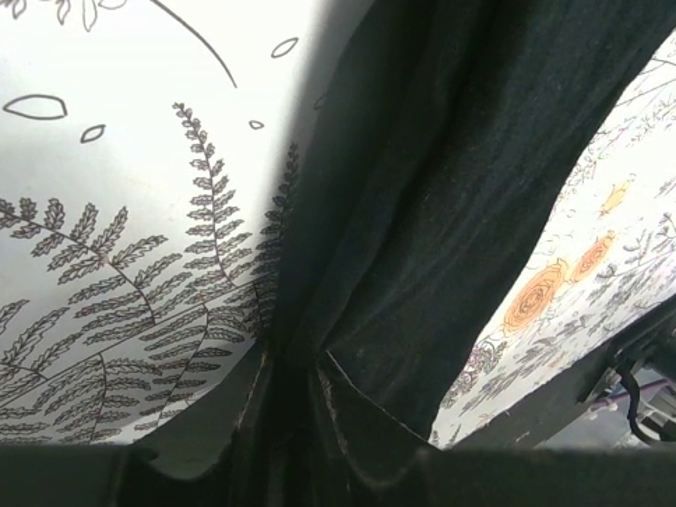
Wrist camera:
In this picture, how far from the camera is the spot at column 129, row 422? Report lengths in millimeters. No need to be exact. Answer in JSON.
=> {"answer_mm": 130}
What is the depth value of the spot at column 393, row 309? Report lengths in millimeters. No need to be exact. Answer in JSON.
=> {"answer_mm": 156}
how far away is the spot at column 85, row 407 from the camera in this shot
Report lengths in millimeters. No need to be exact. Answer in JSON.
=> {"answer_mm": 118}
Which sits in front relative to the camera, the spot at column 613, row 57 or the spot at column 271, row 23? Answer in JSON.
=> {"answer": "spot at column 271, row 23"}
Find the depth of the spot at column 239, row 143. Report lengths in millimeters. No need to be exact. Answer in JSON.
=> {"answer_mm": 106}
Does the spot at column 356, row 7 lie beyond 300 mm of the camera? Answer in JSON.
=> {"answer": false}
